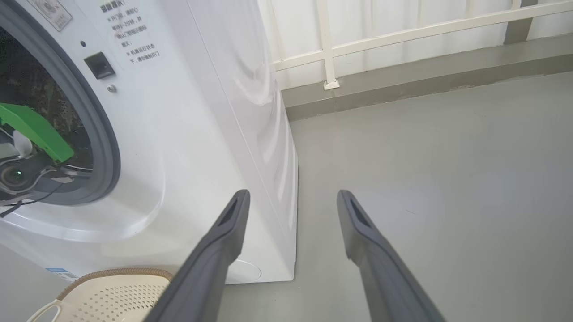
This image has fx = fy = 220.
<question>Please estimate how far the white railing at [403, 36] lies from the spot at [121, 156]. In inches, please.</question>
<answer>It comes to 39.4 inches.</answer>
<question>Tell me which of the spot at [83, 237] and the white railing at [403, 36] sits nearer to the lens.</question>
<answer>Pretty sure it's the spot at [83, 237].</answer>
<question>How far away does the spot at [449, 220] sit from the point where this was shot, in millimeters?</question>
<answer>450 millimeters, roughly.</answer>
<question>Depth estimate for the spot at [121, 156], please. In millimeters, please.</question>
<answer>It's roughly 270 millimeters from the lens.</answer>
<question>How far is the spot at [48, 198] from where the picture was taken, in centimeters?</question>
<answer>It's about 33.4 centimeters away.</answer>
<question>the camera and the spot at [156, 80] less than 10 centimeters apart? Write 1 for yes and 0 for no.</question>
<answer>0</answer>
